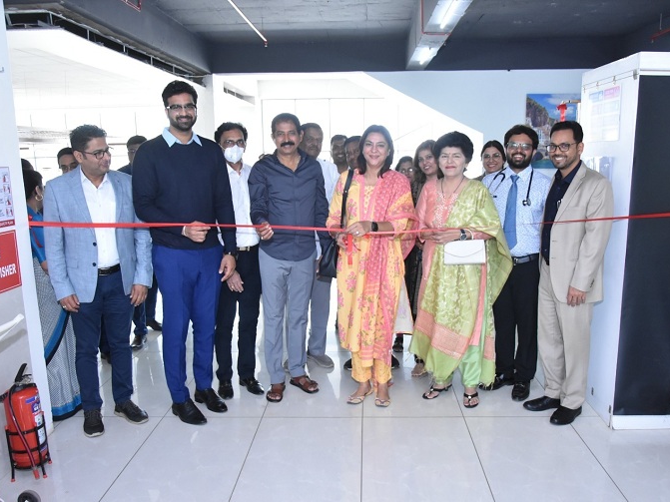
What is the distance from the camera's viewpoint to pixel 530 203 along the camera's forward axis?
3083 millimetres

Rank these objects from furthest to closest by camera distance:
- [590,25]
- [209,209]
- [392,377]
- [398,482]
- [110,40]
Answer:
[590,25], [110,40], [392,377], [209,209], [398,482]

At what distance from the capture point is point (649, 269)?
8.93 feet

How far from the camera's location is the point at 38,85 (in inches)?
339

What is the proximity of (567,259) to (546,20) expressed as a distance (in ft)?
20.4

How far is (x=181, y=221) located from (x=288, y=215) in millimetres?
623

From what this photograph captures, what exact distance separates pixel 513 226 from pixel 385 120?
10.4 m

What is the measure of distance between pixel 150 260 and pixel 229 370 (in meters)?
0.88

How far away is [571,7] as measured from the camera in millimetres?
6964

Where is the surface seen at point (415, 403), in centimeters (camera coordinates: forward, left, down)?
(316, -50, 94)

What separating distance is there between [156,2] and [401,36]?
156 inches

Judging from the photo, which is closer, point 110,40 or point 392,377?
point 392,377

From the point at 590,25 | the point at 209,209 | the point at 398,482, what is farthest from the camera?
the point at 590,25

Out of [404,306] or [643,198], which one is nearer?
[643,198]

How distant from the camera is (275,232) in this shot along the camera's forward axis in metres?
3.08

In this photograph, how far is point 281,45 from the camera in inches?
354

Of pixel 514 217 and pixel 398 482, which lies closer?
pixel 398 482

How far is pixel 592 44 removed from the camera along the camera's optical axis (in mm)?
8529

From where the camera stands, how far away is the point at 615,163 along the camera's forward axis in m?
2.79

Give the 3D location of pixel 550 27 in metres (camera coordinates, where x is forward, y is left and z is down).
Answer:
(7.96, -3.38, -3.50)

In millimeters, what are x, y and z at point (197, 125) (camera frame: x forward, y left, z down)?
(9046, 2396, -2191)

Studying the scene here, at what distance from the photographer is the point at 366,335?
304 centimetres

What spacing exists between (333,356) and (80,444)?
1.81m
